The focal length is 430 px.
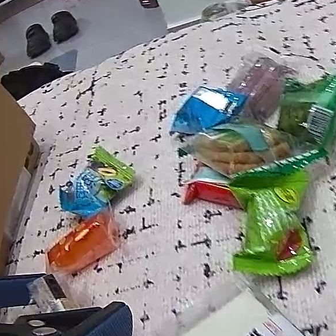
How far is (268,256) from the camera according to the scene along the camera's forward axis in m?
0.211

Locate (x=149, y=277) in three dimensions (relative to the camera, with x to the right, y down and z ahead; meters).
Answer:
(-0.012, 0.065, 0.254)

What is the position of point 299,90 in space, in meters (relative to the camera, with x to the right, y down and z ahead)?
(0.080, -0.049, 0.259)

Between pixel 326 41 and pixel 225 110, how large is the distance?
0.422 ft

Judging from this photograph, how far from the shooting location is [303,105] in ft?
0.817

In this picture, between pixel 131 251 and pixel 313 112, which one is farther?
pixel 131 251

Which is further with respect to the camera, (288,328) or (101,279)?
(101,279)

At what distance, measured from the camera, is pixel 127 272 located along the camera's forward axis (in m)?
0.264

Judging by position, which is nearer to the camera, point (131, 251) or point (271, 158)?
point (271, 158)

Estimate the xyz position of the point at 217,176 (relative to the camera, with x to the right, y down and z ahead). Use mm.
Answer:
(30, 5, 264)

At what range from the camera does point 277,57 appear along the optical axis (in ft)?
1.003

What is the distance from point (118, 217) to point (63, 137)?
144mm

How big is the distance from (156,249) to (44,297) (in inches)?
2.98

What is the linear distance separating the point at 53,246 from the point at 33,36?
179.3 centimetres

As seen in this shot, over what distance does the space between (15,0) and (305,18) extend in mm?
3034

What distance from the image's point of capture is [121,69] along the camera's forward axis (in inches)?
17.44

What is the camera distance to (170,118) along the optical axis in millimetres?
349

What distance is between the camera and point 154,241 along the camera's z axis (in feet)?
0.893

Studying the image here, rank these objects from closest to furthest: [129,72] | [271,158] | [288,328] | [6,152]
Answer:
[288,328] → [271,158] → [6,152] → [129,72]

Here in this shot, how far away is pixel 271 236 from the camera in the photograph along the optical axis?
0.688 ft

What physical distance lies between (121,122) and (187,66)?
8.4 centimetres

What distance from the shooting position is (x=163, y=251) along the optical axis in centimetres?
26.3

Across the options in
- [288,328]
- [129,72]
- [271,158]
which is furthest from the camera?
[129,72]
